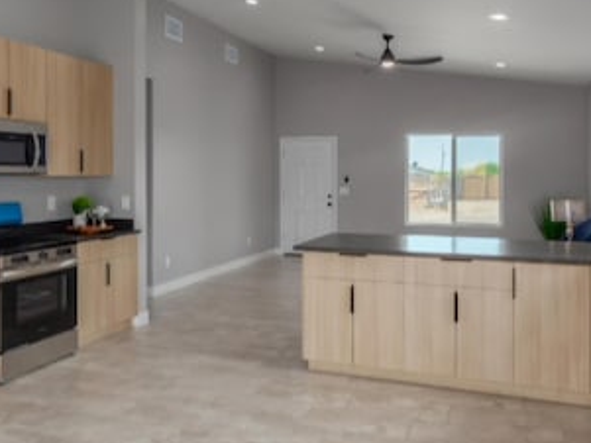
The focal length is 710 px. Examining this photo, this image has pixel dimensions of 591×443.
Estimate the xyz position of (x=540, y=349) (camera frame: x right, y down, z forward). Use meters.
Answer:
(1.47, 0.77, 4.41)

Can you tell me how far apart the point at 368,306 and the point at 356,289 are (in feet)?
0.45

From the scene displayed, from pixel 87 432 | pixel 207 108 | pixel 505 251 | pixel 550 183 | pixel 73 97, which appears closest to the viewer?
pixel 87 432

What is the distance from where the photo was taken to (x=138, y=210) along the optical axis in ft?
20.7

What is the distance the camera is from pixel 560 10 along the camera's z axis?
19.9 feet

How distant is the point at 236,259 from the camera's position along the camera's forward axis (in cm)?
986

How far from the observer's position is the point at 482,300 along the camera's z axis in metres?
4.51

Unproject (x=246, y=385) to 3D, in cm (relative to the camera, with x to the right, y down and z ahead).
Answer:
(-33, 106, 468)

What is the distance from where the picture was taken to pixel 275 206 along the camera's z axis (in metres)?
11.3

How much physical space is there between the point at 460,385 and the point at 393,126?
6752mm

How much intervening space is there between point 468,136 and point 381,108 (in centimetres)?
136

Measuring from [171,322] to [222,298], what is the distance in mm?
1173

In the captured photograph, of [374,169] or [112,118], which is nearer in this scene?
[112,118]

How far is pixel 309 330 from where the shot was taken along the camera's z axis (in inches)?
194

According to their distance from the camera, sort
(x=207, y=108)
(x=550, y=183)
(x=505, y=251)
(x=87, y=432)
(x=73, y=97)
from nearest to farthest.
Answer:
(x=87, y=432), (x=505, y=251), (x=73, y=97), (x=207, y=108), (x=550, y=183)

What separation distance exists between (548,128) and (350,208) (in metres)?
3.13

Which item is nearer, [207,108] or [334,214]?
[207,108]

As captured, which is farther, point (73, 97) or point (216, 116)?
point (216, 116)

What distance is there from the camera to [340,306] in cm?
484

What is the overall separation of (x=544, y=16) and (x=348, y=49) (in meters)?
3.54

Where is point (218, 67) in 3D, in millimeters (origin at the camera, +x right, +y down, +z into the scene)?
(-1002, -2010, 9052)

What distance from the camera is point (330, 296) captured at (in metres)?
4.87

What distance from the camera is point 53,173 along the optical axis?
549 cm
